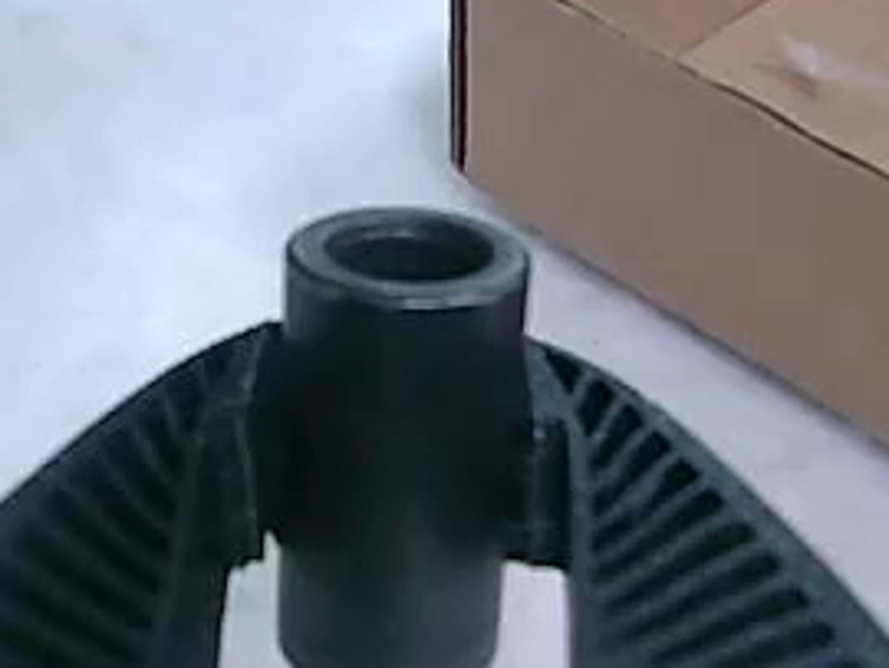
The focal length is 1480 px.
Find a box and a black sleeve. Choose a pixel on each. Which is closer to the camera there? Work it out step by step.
Box: at (837, 297), depth ≈ 18.0 cm
Black sleeve: at (406, 403), depth ≈ 11.7 cm
Depths: 11.7 < 18.0
Closer to the camera: black sleeve
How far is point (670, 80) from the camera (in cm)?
18.3
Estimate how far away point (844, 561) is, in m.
0.176
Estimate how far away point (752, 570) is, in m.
0.103
